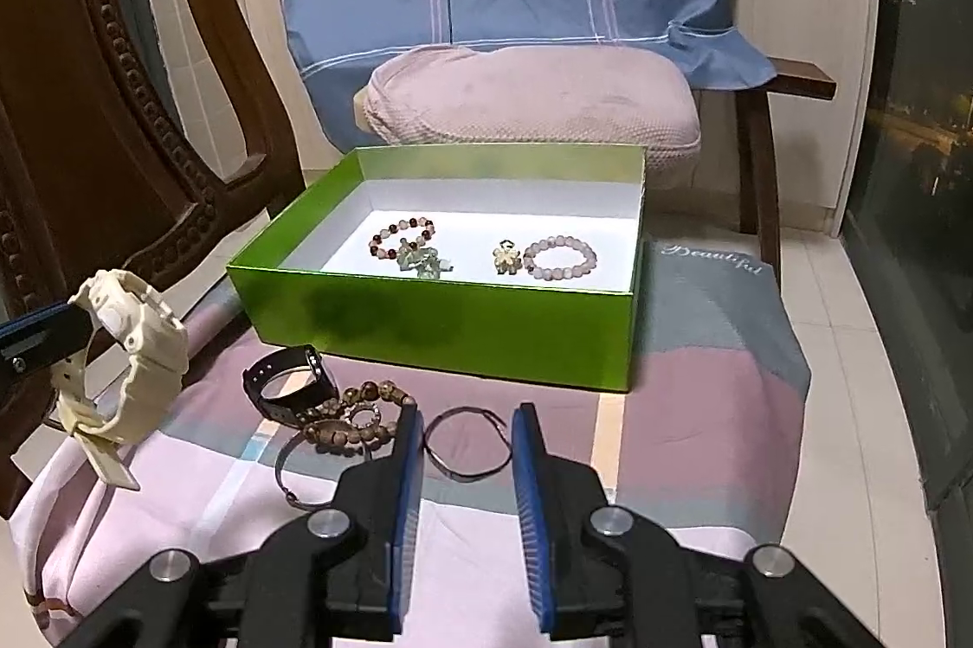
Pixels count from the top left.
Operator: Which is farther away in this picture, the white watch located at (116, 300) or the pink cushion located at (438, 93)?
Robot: the pink cushion
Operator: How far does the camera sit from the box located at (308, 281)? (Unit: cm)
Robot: 32.7 cm
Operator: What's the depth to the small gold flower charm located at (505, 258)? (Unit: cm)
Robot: 41.2 cm
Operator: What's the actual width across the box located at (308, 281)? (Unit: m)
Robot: 0.296 m
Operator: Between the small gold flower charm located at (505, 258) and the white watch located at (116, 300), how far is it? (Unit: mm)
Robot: 300 mm
